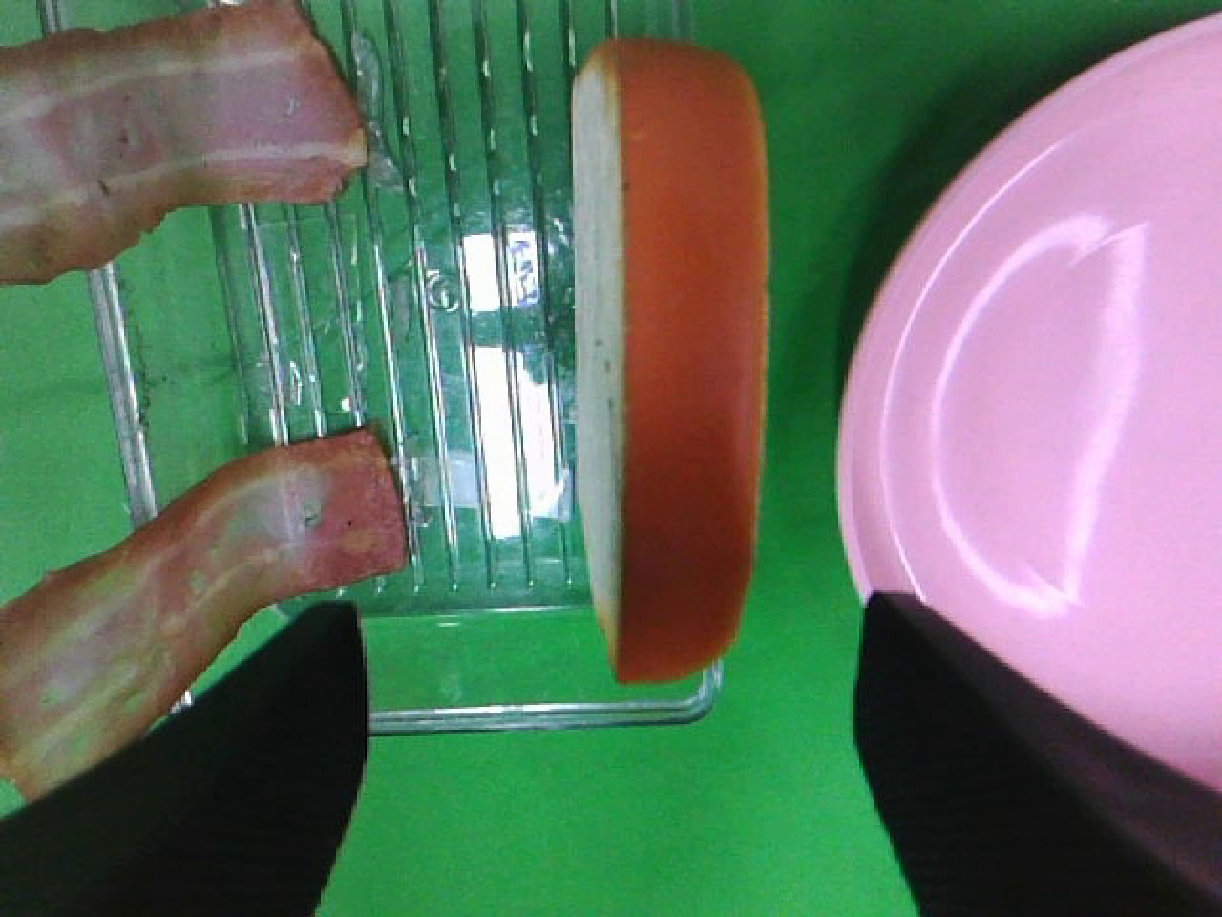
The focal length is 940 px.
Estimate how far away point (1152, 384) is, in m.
0.245
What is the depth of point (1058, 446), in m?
0.250
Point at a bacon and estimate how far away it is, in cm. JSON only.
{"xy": [104, 644], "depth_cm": 20.4}
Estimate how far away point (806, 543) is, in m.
0.266
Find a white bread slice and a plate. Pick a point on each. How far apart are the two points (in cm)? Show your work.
White bread slice: at (669, 128), depth ≈ 11.8 cm
Plate: at (1033, 409), depth ≈ 24.7 cm
Gap across the image ≈ 10.9 cm
Depth gap = 24.7 - 11.8 = 12.9 cm
Straight-line distance = √(gap across the image² + depth gap²) = √(10.9² + 12.9²) = 16.9 cm
